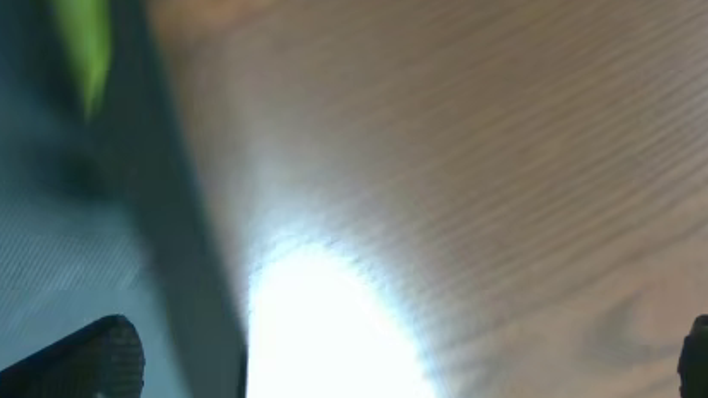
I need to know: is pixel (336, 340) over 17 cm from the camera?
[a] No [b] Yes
b
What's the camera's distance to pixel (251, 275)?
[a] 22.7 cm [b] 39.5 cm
a
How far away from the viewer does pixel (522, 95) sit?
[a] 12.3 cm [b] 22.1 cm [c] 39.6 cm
b
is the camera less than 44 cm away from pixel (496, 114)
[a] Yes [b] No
a
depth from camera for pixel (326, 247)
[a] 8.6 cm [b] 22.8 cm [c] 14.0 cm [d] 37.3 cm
b
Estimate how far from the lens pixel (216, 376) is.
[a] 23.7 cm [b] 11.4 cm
a
